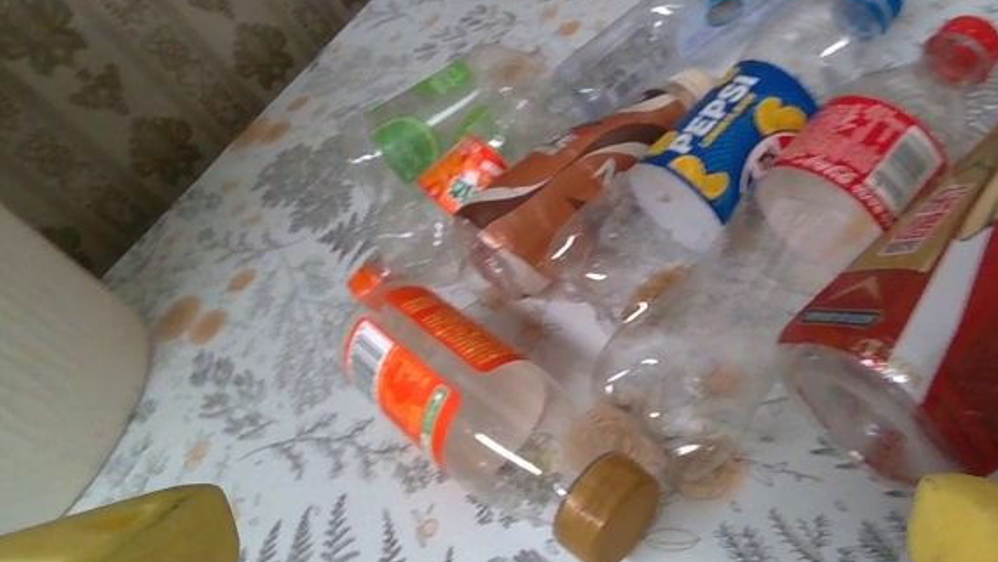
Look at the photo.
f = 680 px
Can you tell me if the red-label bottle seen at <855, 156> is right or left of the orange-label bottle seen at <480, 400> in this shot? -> right
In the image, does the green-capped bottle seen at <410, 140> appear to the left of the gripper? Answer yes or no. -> yes
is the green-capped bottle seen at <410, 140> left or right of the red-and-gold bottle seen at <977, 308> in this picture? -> left
